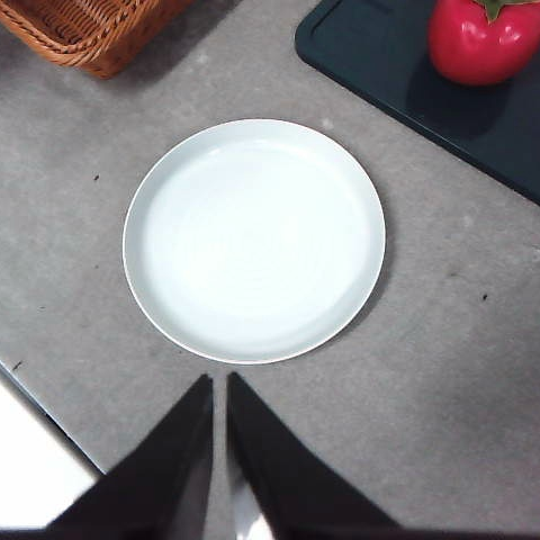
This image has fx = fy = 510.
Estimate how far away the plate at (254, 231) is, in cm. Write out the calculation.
Real size: about 18.5 cm
Edge pixels: (123, 241), (384, 241)
Size in pixels = 384 - 123 = 261 px
Distance = focal length * real size / size in pixels = 510 * 18.5 / 261 = 36.1 cm
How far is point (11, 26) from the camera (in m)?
0.40
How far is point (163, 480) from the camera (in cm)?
7.7
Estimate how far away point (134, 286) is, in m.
0.36
